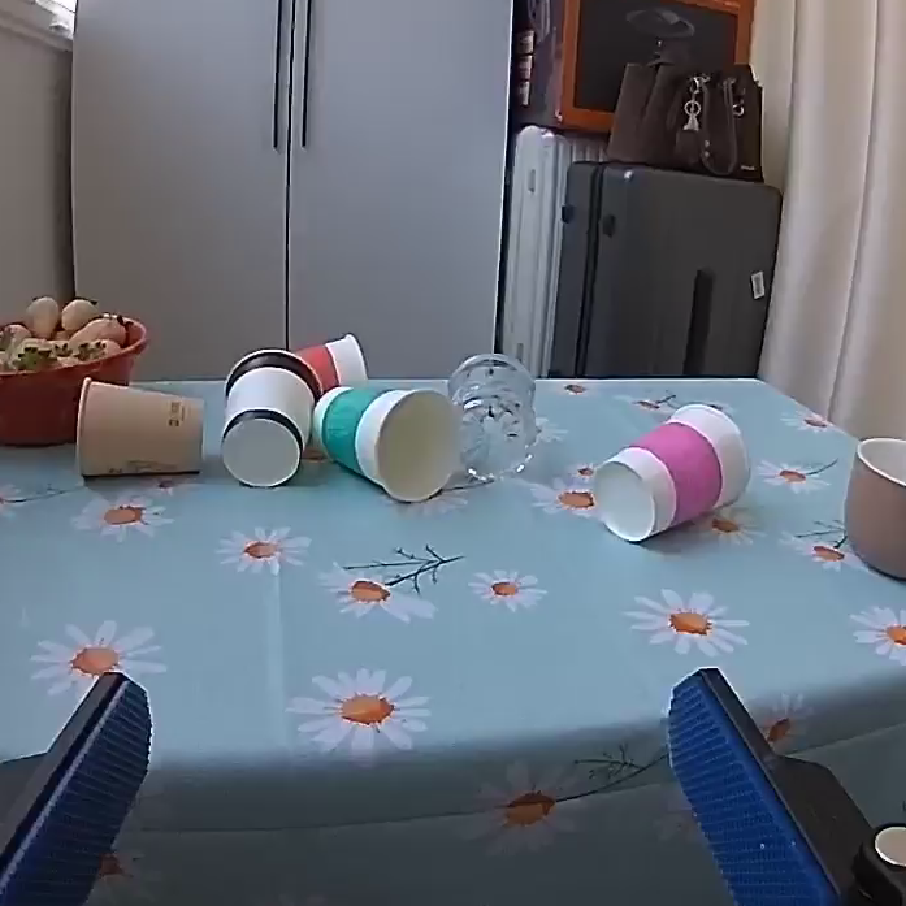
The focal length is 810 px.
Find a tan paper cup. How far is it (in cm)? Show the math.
Location: (137, 430)
Endpoints: (138, 475), (141, 388)
Apparent span = √((141 − 138)² + (475 − 388)²) = 87 px
Real span ≈ 5.9 cm
Distance = focal length × real span / apparent span = 810 × 5.9 / 87 = 54.9 cm
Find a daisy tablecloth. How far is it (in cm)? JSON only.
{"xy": [411, 619], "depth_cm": 40.5}
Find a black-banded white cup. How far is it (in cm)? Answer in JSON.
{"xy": [265, 425], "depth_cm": 51.7}
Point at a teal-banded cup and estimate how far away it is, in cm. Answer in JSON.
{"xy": [389, 442], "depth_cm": 50.6}
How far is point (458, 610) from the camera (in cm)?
41.2
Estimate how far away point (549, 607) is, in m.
0.419
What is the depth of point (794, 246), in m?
1.343
